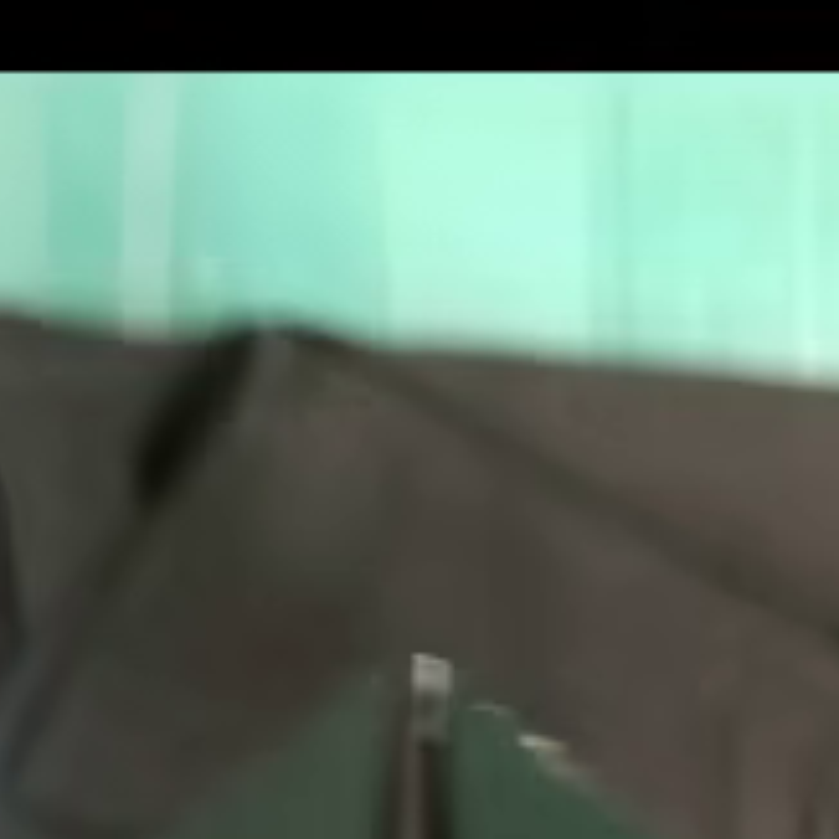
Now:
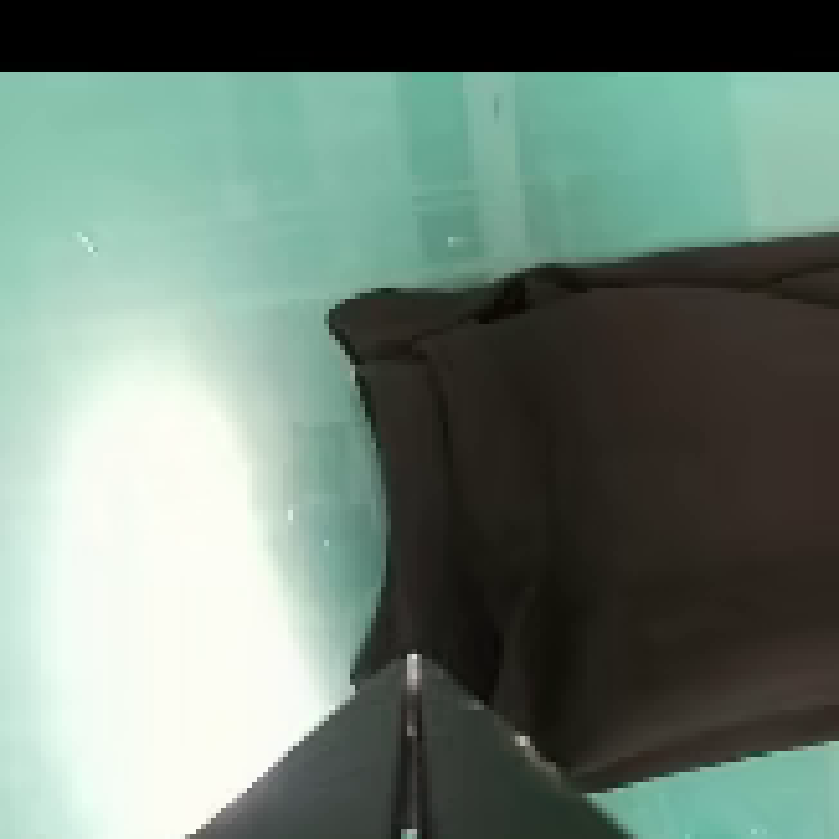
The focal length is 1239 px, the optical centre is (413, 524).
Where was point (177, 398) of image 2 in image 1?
out of view
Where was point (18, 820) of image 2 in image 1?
out of view
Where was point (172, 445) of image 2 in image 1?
out of view
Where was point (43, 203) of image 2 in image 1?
out of view
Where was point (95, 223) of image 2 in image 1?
out of view
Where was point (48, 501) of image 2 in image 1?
out of view
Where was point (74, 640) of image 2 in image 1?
out of view
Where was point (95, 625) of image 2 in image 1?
out of view
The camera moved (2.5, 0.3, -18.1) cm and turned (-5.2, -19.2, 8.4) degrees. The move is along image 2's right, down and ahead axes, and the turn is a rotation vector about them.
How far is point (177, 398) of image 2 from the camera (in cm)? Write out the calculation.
Same point in image 1: out of view, so can't triangulate
Depth by eye ≈ 45.9 cm
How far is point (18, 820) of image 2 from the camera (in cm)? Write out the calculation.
Same point in image 1: out of view, so can't triangulate
Depth by eye ≈ 45.8 cm
